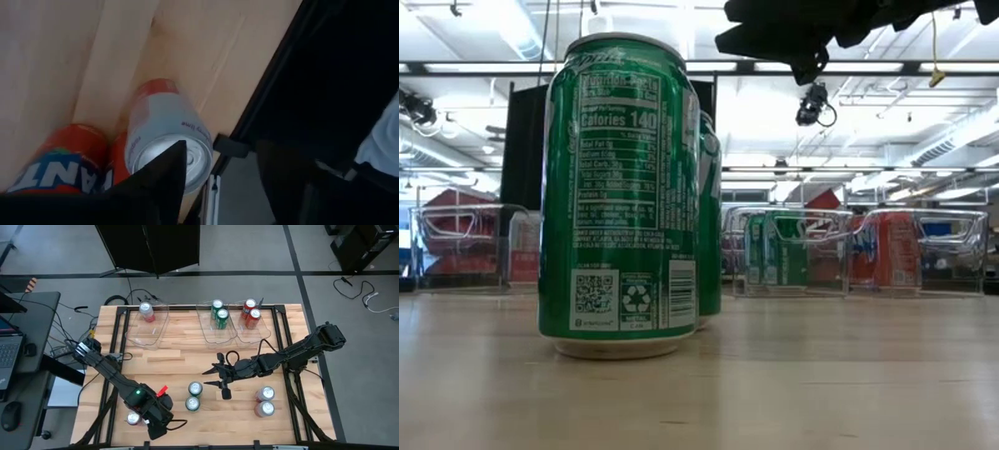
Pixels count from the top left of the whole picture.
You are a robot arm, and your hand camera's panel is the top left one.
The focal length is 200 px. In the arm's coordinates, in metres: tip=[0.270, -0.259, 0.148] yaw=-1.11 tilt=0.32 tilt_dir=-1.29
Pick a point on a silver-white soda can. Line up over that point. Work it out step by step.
Silver-white soda can: at (163, 140)
Where the gripper would land: (195, 117)
Offset right in the picture ≈ -0.027 m
Offset up in the picture ≈ -0.005 m
Picture right, in the arm's axes = (cos(yaw), sin(yaw)) = (cos(-1.11), sin(-1.11)) = (0.445, -0.896)
Picture up, in the arm's axes = (-sin(yaw), cos(yaw)) = (0.896, 0.445)
Move = offset right × picture right + offset up × picture up = -0.027 × (0.445, -0.896) + (-0.005) × (0.896, 0.445) = (-0.016, 0.022) m
Target = tip + move = (0.270, -0.259) + (-0.016, 0.022) = (0.254, -0.237) m
Distance to move = √((-0.016)² + 0.022²) = 0.027 m
Lined up to begin with (within 0.02 m)? 0.027 ≥ 0.02, so no
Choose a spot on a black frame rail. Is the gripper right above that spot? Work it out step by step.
Black frame rail: at (252, 110)
Where the gripper would land: (195, 117)
Offset right in the picture ≈ 0.111 m
Offset up in the picture ≈ -0.045 m (measured in the arm's xy plane; from this camera angle, the point appears above the landing spot)
Picture right, in the arm's axes = (cos(yaw), sin(yaw)) = (cos(-1.11), sin(-1.11)) = (0.445, -0.896)
Picture up, in the arm's axes = (-sin(yaw), cos(yaw)) = (0.896, 0.445)
Move = offset right × picture right + offset up × picture up = 0.111 × (0.445, -0.896) + (-0.045) × (0.896, 0.445) = (0.009, -0.119) m
Target = tip + move = (0.270, -0.259) + (0.009, -0.119) = (0.279, -0.378) m
Distance to move = √(0.009² + (-0.119)²) = 0.119 m
Lined up (within 0.02 m)? 0.119 ≥ 0.02, so no
